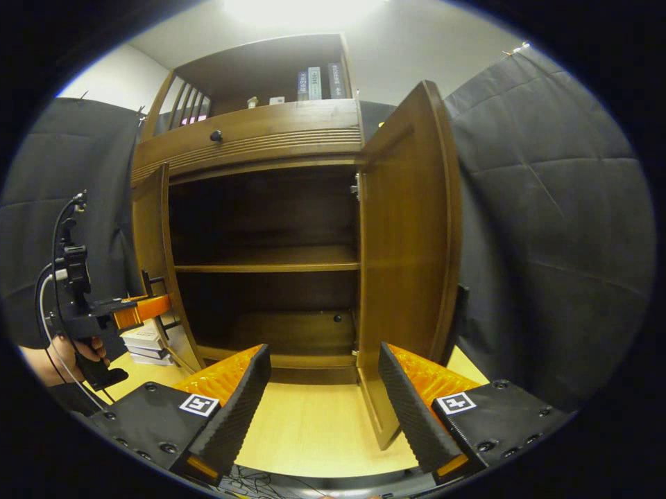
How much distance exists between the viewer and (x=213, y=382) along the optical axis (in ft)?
0.268

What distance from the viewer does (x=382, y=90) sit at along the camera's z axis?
3.782 feet

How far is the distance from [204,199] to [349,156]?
607 millimetres

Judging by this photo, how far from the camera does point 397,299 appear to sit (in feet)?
0.750

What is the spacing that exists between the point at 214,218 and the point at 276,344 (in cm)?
54.2

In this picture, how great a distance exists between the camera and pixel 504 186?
2.151 feet

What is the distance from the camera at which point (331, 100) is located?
357 mm

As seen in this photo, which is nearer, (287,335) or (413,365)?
(413,365)

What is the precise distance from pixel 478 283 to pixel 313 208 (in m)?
0.798

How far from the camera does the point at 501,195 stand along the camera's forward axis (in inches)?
26.65

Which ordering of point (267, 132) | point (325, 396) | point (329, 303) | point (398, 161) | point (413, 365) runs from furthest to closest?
point (329, 303) → point (325, 396) → point (267, 132) → point (398, 161) → point (413, 365)

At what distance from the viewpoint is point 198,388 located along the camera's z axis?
73mm

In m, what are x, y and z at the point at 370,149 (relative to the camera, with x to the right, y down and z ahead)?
(0.052, -0.157, 0.279)

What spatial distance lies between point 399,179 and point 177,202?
2.174ft

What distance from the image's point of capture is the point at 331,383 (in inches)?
20.22

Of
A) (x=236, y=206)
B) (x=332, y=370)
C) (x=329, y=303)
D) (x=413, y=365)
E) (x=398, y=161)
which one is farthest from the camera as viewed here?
(x=329, y=303)

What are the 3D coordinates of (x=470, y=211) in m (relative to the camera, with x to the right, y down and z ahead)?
(0.640, -0.207, 0.891)

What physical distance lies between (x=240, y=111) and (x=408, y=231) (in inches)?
17.36

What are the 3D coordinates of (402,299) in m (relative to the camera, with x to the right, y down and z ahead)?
(0.071, 0.056, 0.213)

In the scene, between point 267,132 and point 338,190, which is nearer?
point 267,132

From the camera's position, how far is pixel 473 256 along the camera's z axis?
2.885ft

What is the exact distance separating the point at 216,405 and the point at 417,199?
7.55 inches

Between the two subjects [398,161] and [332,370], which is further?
[332,370]
